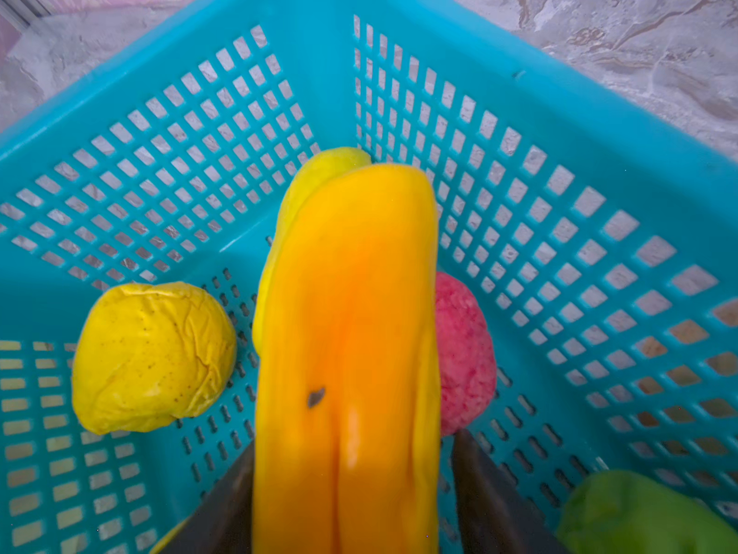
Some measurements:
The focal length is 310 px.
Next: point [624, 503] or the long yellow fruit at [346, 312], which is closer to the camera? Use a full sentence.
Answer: Point [624, 503] and the long yellow fruit at [346, 312] differ in depth, and the closer of them is the long yellow fruit at [346, 312].
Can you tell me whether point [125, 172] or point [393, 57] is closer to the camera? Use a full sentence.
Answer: Comparing how far point [125, 172] and point [393, 57] are from the camera, the nearer is point [393, 57].
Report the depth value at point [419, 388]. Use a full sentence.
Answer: The distance between the lens and point [419, 388] is 0.077 m.
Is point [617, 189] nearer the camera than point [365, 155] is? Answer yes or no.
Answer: Yes
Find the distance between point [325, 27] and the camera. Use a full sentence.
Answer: The depth of point [325, 27] is 0.157 m.
